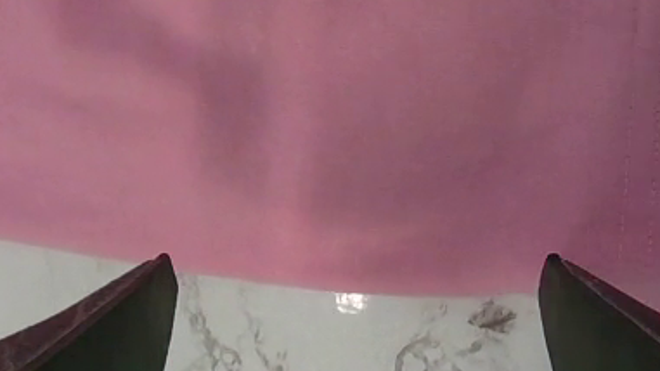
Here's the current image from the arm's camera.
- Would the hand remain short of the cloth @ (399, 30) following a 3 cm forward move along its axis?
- yes
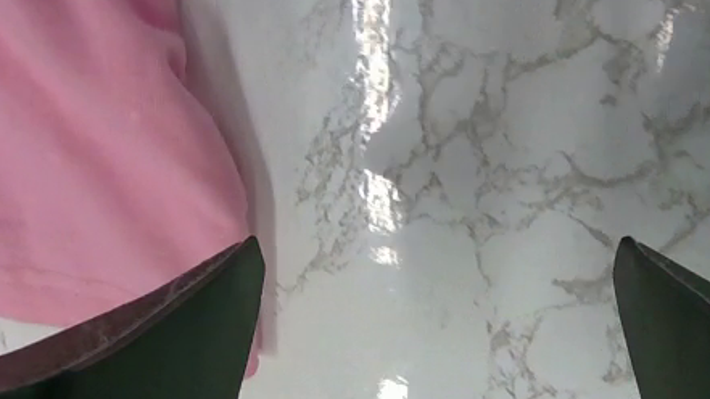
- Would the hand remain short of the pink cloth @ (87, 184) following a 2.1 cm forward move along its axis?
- yes
